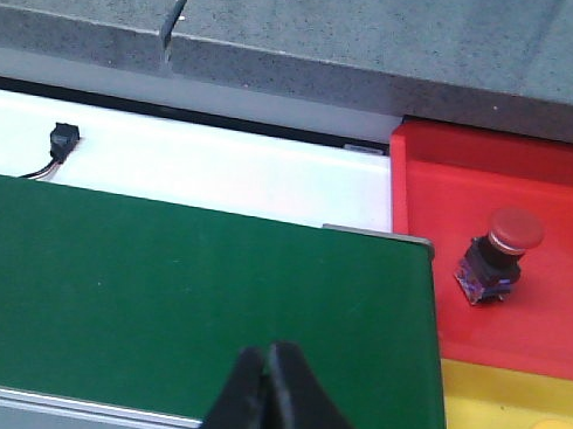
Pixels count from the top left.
In this wrist-cam shot, is the red-capped button at column 517, row 232 right of the fingers? Write 1 for yes and 0 for no. -> 1
How far laterally do the gripper fingers have to travel to be aligned with the red tray at column 568, row 319, in cm? -> right: 22.9
How deep is the red tray at column 568, row 319 relative to the fingertips, in the gripper's pointing direction, in cm? Digits only. -> 28.3
depth from camera for the red-capped button at column 517, row 232
Use cm. Digits only. -> 38.9
